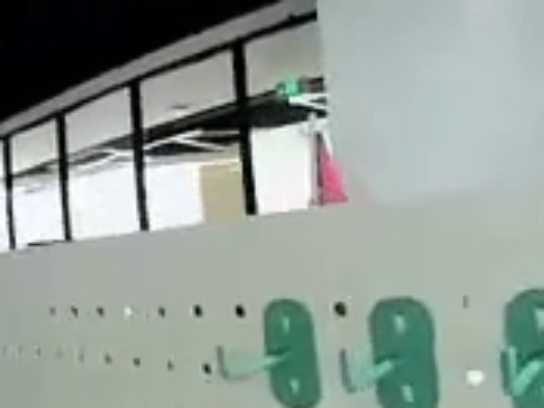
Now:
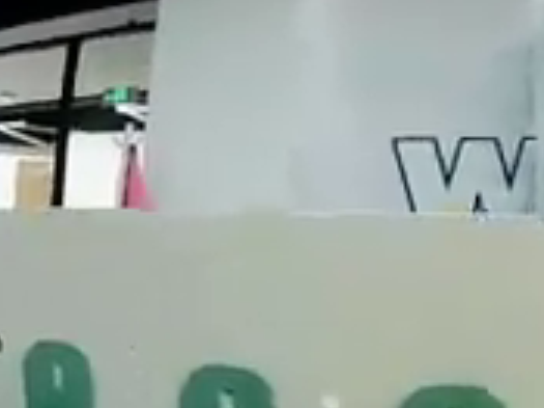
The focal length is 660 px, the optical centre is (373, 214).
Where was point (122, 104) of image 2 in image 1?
[296, 95]
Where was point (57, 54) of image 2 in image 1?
[223, 60]
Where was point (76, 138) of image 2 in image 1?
[258, 136]
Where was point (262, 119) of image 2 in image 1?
[441, 88]
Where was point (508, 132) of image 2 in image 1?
out of view
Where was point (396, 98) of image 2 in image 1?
out of view
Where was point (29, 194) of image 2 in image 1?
[219, 201]
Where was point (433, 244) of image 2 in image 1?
out of view
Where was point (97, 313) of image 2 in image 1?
[429, 265]
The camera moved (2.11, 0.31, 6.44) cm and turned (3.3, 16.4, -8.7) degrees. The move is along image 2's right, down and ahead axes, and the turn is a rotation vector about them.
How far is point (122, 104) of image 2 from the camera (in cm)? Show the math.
Same point in image 1: (296, 95)
Lens distortion: too large to triangulate
Depth ~ 350.9 cm
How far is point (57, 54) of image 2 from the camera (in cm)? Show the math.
Same point in image 1: (223, 60)
Lens distortion: too large to triangulate
Depth ~ 372.4 cm
